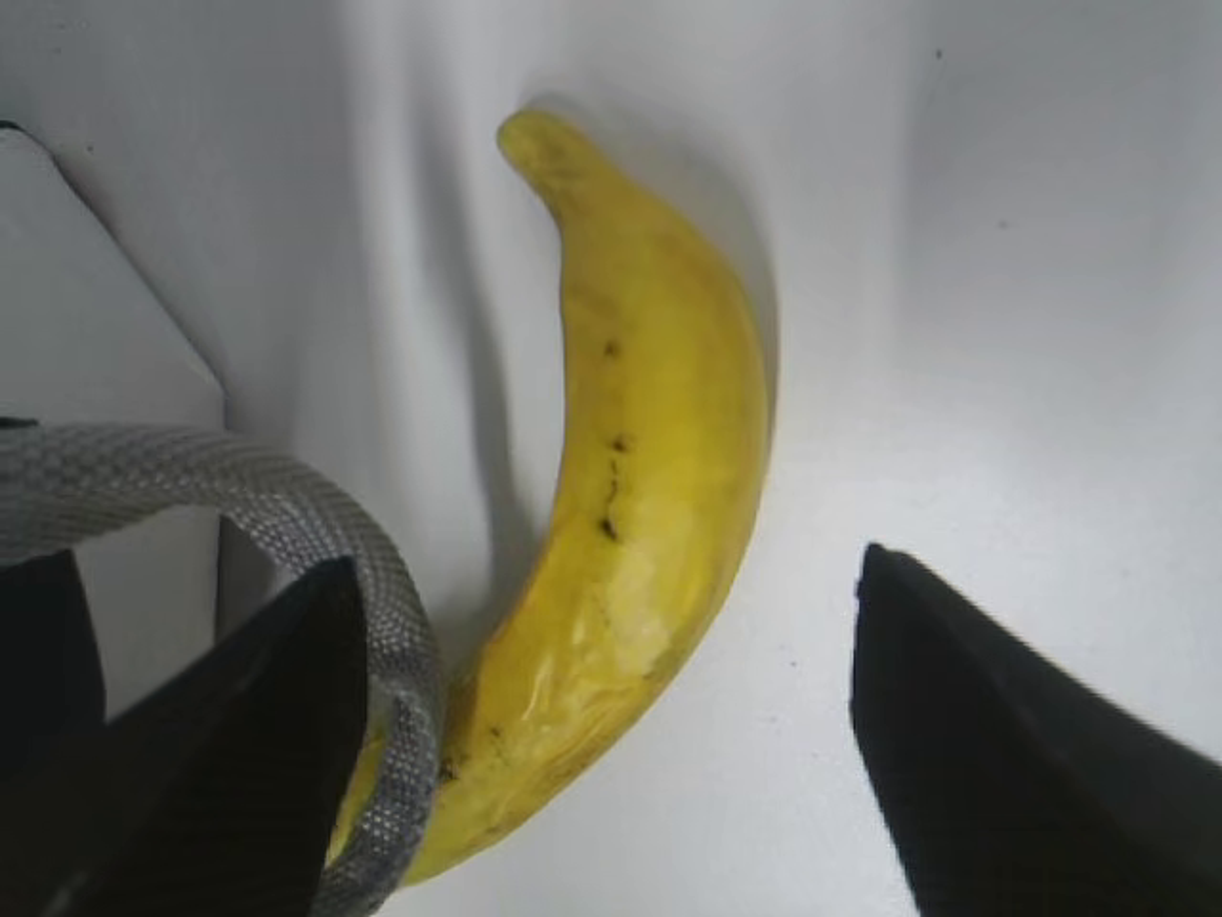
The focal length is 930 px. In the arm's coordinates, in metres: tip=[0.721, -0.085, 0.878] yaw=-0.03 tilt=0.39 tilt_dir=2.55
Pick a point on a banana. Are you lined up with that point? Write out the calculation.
Banana: pixel (663, 459)
Going straight down, the gripper lands at: (686, 516)
Offset right in the picture ≈ -0.005 m
Offset up in the picture ≈ 0.009 m
Picture right, in the arm's axes = (cos(yaw), sin(yaw)) = (cos(-0.03), sin(-0.03)) = (1.000, -0.030)
Picture up, in the arm's axes = (-sin(yaw), cos(yaw)) = (0.030, 1.000)
Move = offset right × picture right + offset up × picture up = -0.005 × (1.000, -0.030) + 0.009 × (0.030, 1.000) = (-0.005, 0.009) m
New position = tip + move = (0.721, -0.085) + (-0.005, 0.009) = (0.716, -0.076) m
Distance to move = √((-0.005)² + 0.009²) = 0.010 m
Lined up (within 0.02 m)? 0.010 < 0.02, so yes
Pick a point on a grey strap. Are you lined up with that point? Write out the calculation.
Grey strap: pixel (302, 524)
Going straight down, the gripper lands at: (686, 516)
Offset right in the picture ≈ -0.054 m
Offset up in the picture ≈ 0.003 m
Picture right, in the arm's axes = (cos(yaw), sin(yaw)) = (cos(-0.03), sin(-0.03)) = (1.000, -0.030)
Picture up, in the arm's axes = (-sin(yaw), cos(yaw)) = (0.030, 1.000)
Move = offset right × picture right + offset up × picture up = -0.054 × (1.000, -0.030) + 0.003 × (0.030, 1.000) = (-0.054, 0.005) m
New position = tip + move = (0.721, -0.085) + (-0.054, 0.005) = (0.667, -0.080) m
Distance to move = √((-0.054)² + 0.005²) = 0.054 m
Lined up (within 0.02 m)? 0.054 ≥ 0.02, so no
